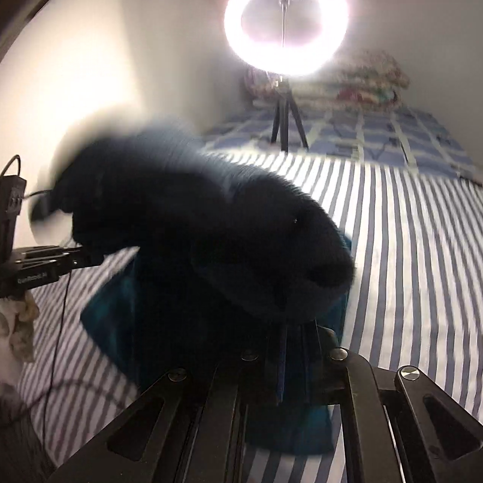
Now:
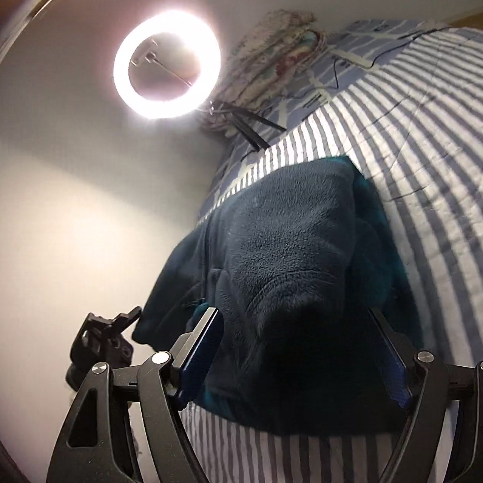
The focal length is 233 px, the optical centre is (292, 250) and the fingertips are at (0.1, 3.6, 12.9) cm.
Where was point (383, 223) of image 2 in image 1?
[344, 302]
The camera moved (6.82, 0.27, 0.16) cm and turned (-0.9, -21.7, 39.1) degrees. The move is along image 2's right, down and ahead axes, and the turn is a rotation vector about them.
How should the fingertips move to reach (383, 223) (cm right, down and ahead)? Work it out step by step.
Same point in image 1: (344, 302)
Lens distortion: small
Corrected for the turn = (344, 302) rotated by (0.9, 21.7, -39.1) degrees = (470, 222)
Shift in x = 470 - 383 = 87 px
Pixels from centre = 470 - 292 = 178 px
Depth = (focal length * move right - pixels from centre * move ahead) / shift = (233 * 6.82 - 178 * 0.16) / 87 = (1589.06 - 28.48) / 87 = 1560.58 / 87 = 17.9 cm
Right of the camera: about 7.4 cm
Down from the camera: about -2.3 cm
From the fingertips = (right, down, depth) - fingertips = (7.4, -2.3, 17.9) - (0.1, 3.6, 12.9) = (7.3, -5.9, 5.0) cm
Between the fingers? no
